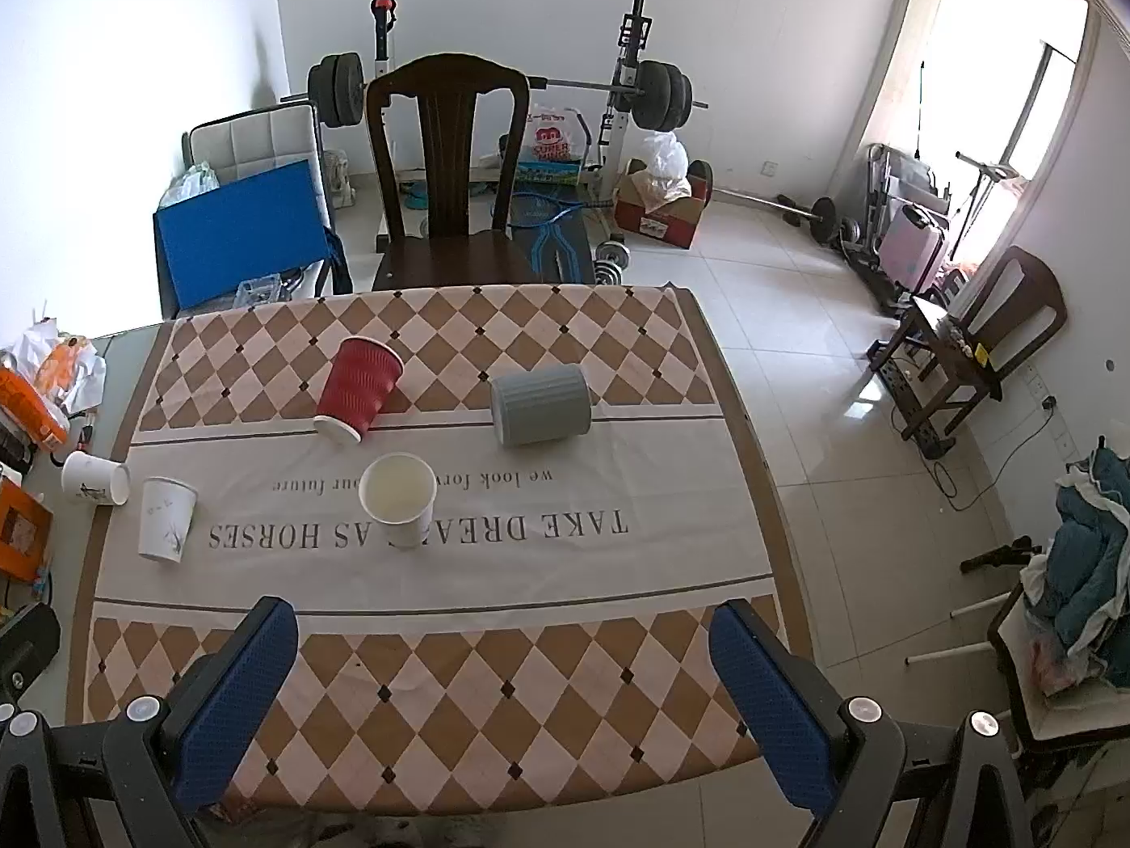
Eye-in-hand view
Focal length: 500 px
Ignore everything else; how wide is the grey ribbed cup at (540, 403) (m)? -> 0.111 m.
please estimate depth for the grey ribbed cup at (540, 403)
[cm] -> 54.3 cm.
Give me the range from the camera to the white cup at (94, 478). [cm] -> 48.6 cm.
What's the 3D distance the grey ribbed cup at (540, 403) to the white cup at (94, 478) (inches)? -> 22.7 in.
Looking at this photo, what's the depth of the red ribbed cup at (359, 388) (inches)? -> 21.9 in.
